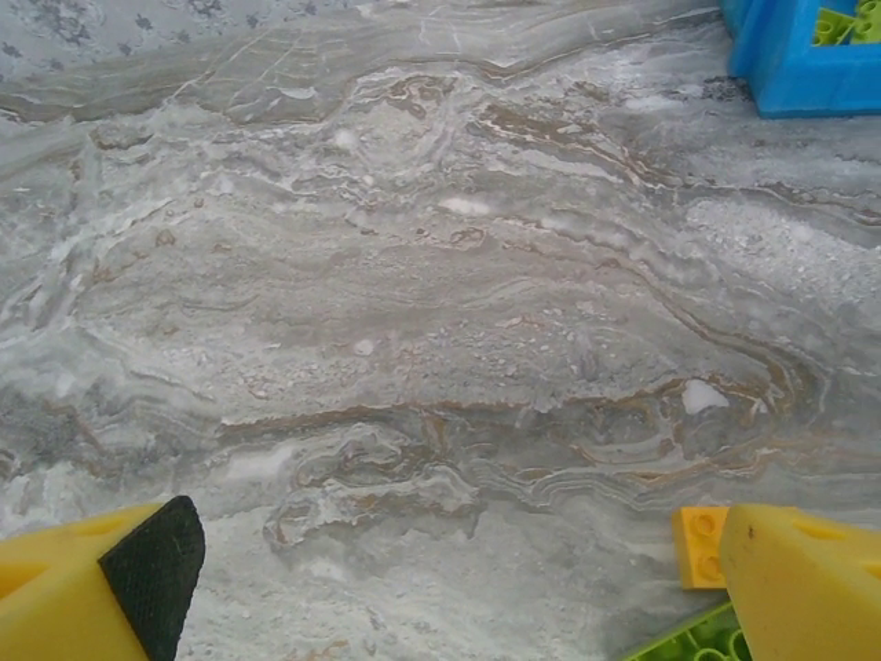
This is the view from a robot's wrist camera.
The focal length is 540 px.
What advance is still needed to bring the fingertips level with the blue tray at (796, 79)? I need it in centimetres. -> The approach depth from the fingertips to the blue tray at (796, 79) is about 27.6 centimetres.
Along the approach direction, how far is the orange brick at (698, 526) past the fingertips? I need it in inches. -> The fingertips would draw level with the orange brick at (698, 526) after a forward move of 3.9 inches.
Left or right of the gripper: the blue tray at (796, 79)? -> The blue tray at (796, 79) lies to the gripper's right.
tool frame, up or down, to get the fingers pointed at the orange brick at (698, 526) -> To aim directly at the orange brick at (698, 526), the end effector must shift, in its own frame, down.
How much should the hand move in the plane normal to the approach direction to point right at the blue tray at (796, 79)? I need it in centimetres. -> The alignment correction needed for the blue tray at (796, 79) in gripper coordinates is 19.8 centimetres right and 7.0 centimetres up.
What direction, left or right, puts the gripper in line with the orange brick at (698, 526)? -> Relative to the gripper, the orange brick at (698, 526) is on the right.
